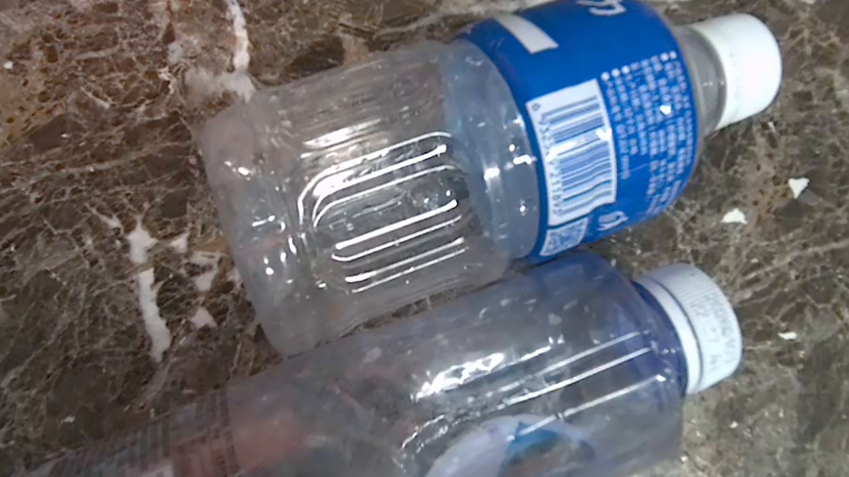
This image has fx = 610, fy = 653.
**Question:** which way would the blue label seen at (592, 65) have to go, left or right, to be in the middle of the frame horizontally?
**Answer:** left

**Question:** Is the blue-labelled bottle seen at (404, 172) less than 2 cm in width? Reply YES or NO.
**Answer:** NO

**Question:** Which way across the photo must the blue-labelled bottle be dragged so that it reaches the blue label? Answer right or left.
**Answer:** right

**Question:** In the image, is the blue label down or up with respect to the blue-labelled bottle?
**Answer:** up

